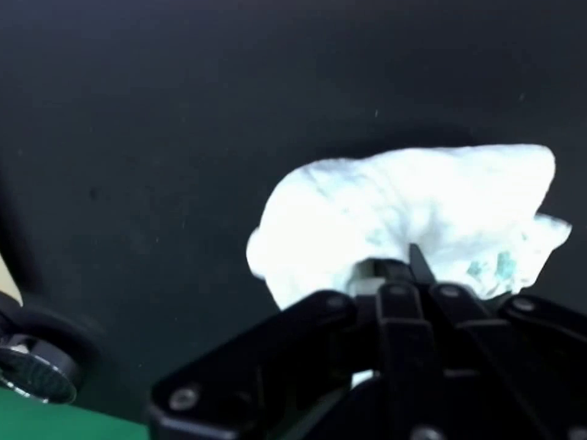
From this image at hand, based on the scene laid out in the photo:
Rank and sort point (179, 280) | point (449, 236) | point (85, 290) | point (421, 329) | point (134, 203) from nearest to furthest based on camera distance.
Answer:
1. point (421, 329)
2. point (449, 236)
3. point (134, 203)
4. point (179, 280)
5. point (85, 290)

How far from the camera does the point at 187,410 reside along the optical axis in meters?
0.08

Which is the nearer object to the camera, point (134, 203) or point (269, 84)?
point (269, 84)

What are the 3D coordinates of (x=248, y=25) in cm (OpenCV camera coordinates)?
(-2.2, -9.7, 22.7)

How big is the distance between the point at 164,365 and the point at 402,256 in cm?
35.9

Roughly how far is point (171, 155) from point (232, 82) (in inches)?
2.69

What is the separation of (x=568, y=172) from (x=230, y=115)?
0.616 ft

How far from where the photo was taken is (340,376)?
0.12 meters

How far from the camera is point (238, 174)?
0.932 ft

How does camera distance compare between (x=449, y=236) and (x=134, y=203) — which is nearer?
(x=449, y=236)

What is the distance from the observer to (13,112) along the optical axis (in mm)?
297

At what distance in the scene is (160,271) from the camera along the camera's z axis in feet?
1.18

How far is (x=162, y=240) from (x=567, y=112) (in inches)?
10.64

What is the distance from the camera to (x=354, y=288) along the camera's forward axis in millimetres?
161

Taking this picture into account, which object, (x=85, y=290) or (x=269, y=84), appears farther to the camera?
(x=85, y=290)

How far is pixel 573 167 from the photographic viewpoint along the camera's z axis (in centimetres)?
22.9

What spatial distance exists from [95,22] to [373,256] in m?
0.20

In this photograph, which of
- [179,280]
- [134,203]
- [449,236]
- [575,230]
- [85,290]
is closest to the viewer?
[449,236]

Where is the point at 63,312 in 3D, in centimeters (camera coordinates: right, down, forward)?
(-21.1, 8.6, 42.7)

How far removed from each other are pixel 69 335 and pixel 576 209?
1.463ft

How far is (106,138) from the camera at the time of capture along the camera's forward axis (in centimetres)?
29.2

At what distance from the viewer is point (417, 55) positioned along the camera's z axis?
0.21 m

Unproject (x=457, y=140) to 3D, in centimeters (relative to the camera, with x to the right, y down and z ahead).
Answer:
(8.8, -4.3, 23.6)
